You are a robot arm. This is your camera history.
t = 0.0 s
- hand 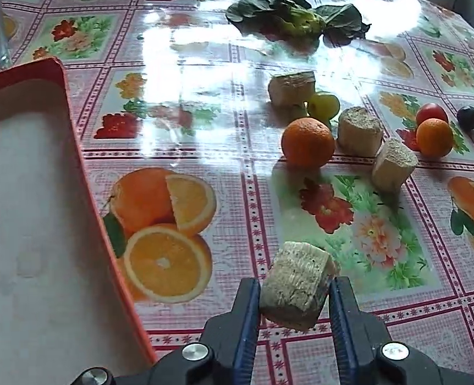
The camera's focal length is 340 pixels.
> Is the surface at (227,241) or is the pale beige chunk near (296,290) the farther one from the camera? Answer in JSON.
{"estimate": "surface at (227,241)"}
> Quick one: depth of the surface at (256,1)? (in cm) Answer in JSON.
{"estimate_cm": 38.7}
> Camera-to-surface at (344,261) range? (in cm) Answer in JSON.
{"estimate_cm": 18.5}
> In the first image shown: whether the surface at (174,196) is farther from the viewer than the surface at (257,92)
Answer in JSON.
{"estimate": false}
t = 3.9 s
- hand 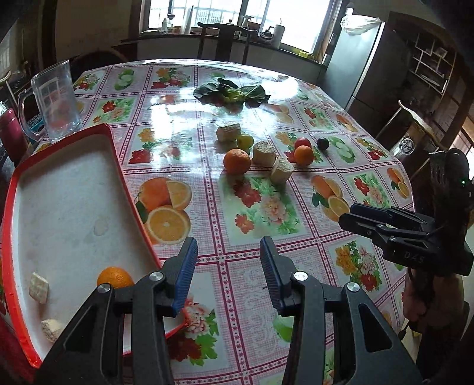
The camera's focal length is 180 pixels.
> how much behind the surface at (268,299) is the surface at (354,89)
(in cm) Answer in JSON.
{"estimate_cm": 87.2}
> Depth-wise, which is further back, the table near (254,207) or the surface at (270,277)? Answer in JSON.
{"estimate": "table near (254,207)"}
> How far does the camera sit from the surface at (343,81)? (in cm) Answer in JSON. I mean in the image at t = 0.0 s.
{"estimate_cm": 31.9}
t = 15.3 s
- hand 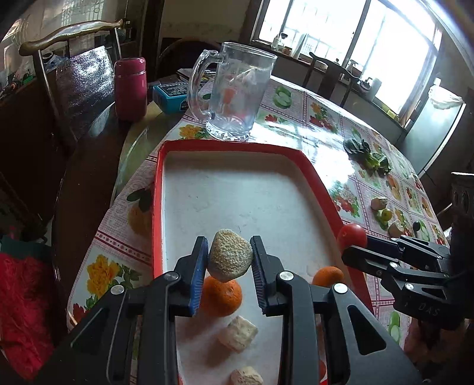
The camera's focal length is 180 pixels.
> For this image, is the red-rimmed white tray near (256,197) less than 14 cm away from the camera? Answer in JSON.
{"estimate": false}
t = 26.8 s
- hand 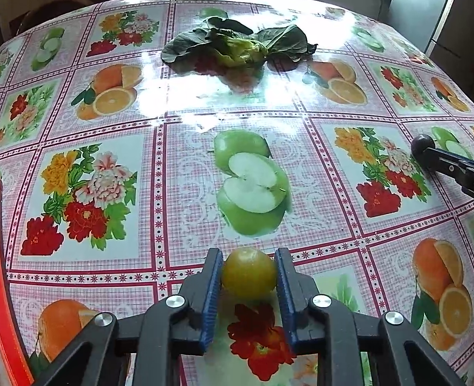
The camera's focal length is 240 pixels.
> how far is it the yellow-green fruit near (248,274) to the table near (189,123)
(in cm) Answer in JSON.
{"estimate_cm": 13.1}
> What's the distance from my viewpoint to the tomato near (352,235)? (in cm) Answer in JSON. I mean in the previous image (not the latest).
{"estimate_cm": 12.9}
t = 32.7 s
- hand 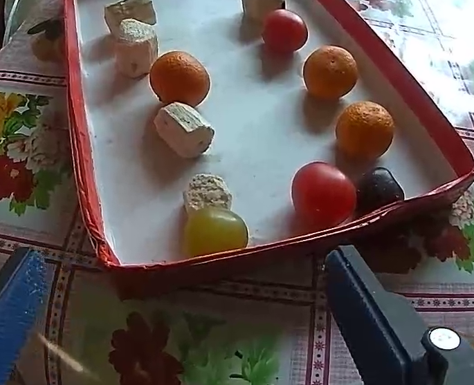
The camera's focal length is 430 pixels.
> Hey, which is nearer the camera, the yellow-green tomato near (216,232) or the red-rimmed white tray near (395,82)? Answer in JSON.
{"estimate": "yellow-green tomato"}
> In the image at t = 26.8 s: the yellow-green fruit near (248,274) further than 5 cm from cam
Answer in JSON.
{"estimate": true}
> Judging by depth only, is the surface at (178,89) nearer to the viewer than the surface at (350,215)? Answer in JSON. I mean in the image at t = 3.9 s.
{"estimate": false}
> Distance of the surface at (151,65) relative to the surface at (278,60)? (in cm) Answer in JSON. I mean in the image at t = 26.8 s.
{"estimate_cm": 14.5}
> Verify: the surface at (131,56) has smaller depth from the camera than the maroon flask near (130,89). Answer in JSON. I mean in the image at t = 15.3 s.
{"estimate": false}
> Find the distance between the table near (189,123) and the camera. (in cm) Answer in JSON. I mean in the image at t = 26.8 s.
{"estimate_cm": 18.8}
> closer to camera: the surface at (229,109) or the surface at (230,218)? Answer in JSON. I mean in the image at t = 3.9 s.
{"estimate": "surface at (230,218)"}
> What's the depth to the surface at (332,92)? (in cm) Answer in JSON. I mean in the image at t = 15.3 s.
{"estimate_cm": 115.3}
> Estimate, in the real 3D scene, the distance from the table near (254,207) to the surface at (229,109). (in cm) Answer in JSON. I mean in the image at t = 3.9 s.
{"estimate_cm": 24.1}
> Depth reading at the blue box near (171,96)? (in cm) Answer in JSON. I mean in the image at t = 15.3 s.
{"estimate_cm": 28.6}
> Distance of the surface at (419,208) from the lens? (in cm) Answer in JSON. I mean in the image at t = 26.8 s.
{"estimate_cm": 16.0}
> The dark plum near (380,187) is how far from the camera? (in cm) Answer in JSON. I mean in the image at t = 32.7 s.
{"estimate_cm": 20.9}
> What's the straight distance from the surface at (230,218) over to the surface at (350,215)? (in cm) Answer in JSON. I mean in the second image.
{"estimate_cm": 13.5}
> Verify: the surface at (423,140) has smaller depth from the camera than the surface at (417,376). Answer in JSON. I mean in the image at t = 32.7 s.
{"estimate": false}
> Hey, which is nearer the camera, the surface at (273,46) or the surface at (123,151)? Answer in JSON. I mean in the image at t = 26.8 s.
{"estimate": "surface at (123,151)"}
